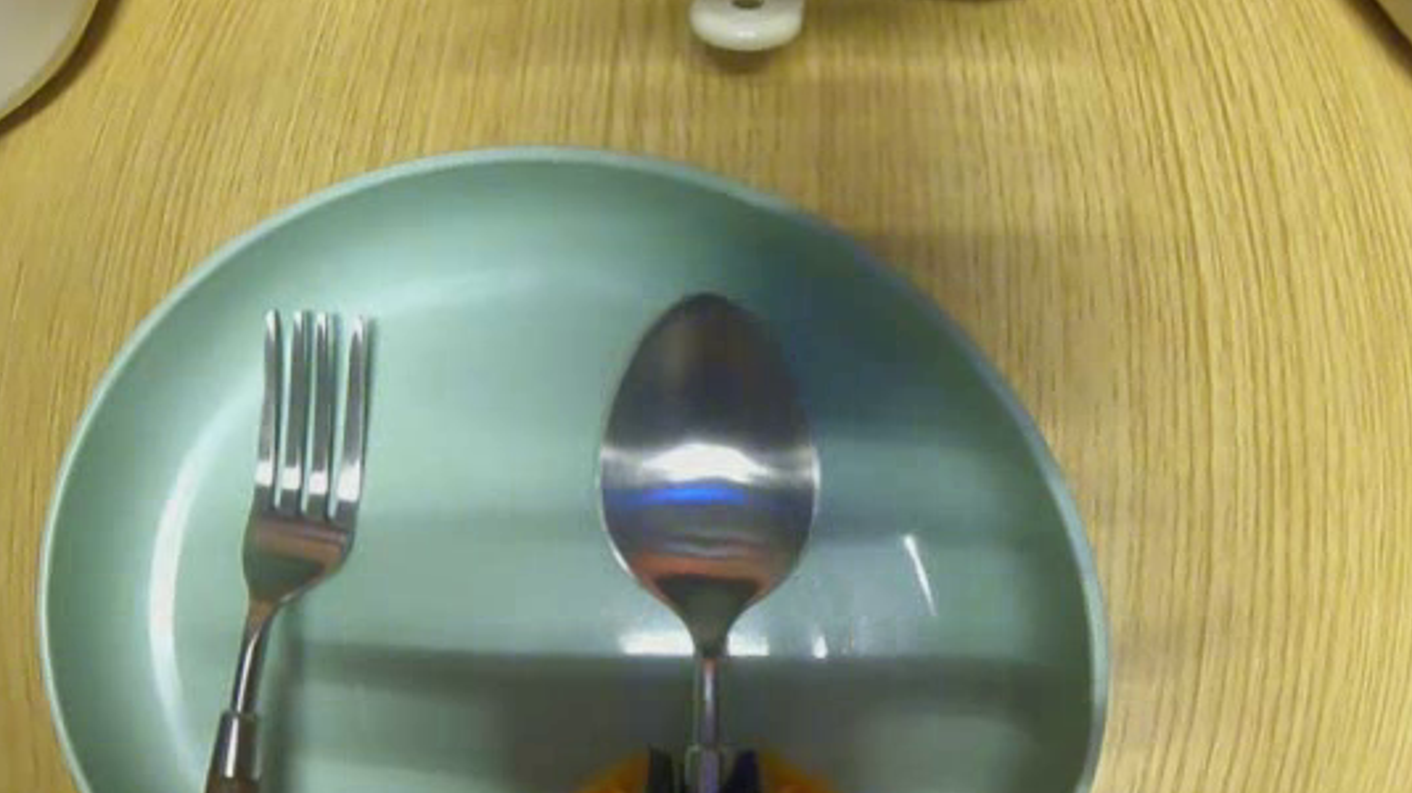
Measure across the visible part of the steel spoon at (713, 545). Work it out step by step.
Real span ≈ 3.3 cm
Edge pixels: (628, 567), (810, 522)
Span in the image = √((810 − 628)² + (567 − 522)²) = 187 px
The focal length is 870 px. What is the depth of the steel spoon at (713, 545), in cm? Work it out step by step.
Distance from the camera = focal length × real span ÷ span in the image = 870 × 3.3 ÷ 187 = 15.4 cm
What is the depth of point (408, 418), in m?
0.163
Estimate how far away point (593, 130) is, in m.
0.178
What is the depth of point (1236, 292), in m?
0.161
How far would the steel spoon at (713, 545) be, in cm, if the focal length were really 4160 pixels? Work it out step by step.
Distance from the camera = focal length × real span ÷ span in the image = 4160 × 3.3 ÷ 187 = 73.4 cm
